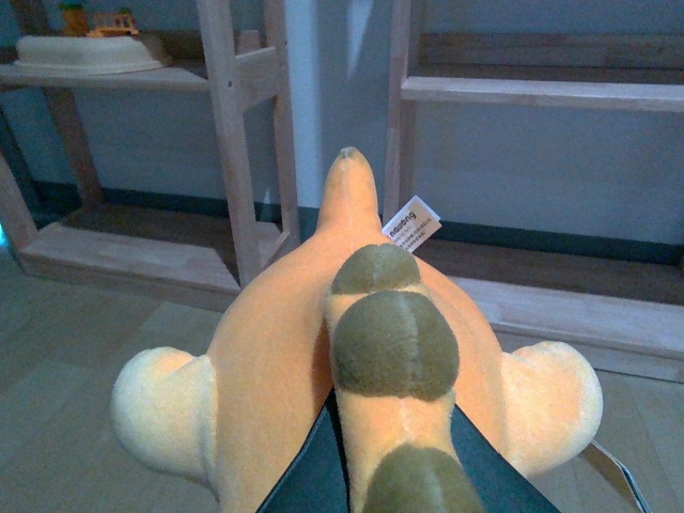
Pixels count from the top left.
Pixel (95, 425) appears at a camera distance of 71 centimetres.
By my estimate, pixel (283, 170) is 99 centimetres from the camera.
Measured point to point, pixel (429, 372) and pixel (185, 283) are 96 centimetres apart.
Depth-wise, of pixel (563, 392) and pixel (273, 19), the nearer is pixel (563, 392).
